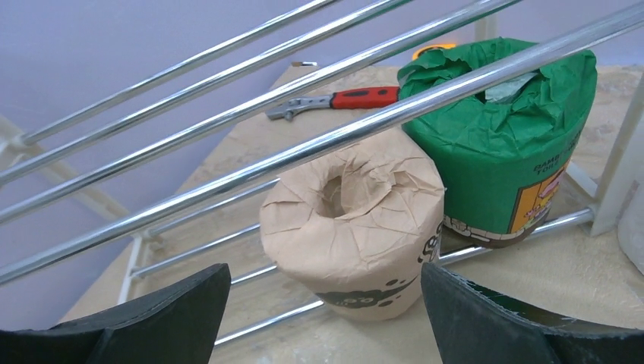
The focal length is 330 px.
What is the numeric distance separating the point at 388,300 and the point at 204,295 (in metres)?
0.14

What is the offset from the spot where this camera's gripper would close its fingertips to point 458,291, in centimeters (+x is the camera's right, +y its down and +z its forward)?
(4.4, -0.2, -4.2)

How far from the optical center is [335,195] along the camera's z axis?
8.13 inches

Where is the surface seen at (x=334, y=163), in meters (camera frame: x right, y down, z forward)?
(0.004, -0.014, 0.209)

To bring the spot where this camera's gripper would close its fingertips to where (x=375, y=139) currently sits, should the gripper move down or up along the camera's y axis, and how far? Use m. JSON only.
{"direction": "up", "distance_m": 0.065}

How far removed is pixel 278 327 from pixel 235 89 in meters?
0.42

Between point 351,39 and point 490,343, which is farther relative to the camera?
point 351,39

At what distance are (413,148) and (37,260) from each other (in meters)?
0.21

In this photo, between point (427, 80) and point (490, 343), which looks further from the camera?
point (427, 80)

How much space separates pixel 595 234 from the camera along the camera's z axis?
0.856ft

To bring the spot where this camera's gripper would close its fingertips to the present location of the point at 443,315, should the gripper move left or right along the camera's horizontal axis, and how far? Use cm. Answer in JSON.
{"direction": "right", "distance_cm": 4.3}

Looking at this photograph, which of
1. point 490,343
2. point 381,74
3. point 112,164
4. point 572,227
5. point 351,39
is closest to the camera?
point 490,343

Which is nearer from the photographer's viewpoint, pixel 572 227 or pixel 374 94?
pixel 572 227

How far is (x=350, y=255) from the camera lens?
17.6cm

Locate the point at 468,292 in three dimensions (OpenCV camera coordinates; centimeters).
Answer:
(4.3, 3.2, 9.9)

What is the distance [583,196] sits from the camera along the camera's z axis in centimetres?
26.3

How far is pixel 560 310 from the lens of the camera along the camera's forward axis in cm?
24.0

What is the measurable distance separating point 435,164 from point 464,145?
26 mm

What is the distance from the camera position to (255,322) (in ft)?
1.04

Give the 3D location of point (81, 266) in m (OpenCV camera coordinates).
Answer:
(-0.327, 0.107, 0.433)

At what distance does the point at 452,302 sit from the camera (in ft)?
0.36

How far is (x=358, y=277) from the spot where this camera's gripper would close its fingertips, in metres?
0.03

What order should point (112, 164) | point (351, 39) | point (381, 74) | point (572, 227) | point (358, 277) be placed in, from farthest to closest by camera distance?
1. point (351, 39)
2. point (381, 74)
3. point (572, 227)
4. point (112, 164)
5. point (358, 277)

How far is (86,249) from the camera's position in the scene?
0.17 meters

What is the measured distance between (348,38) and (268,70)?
0.17 metres

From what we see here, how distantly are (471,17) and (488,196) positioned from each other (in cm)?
10.5

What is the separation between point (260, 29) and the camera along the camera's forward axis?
0.27 m
